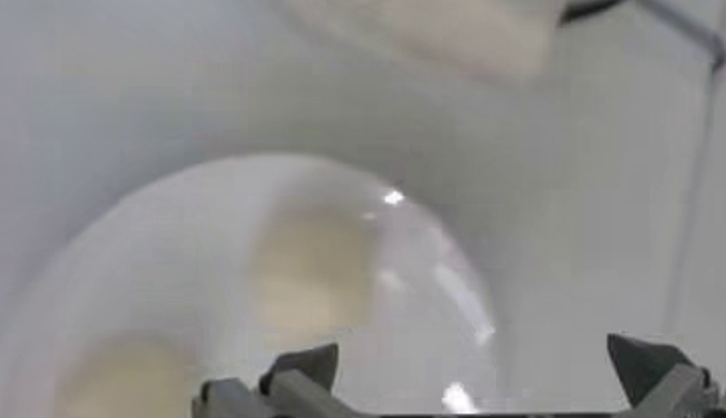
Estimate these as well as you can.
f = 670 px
Q1. How far from the camera would you say the spot at [412, 318] is? (in centimetres) Just the number.
A1. 46.5

Q2. In this photo, does the spot at [172, 267] lie less than 20 cm from the point the shot was taken from?
A2. no

Q3. Distance between the spot at [386, 281] and the spot at [412, 318] please
(in centimetres) Just the number.
A3. 3.2

Q4. How far would I have to move to get from the spot at [172, 267] to the spot at [87, 253] in a straight line? (in centimetres) Just the number.
A4. 4.7

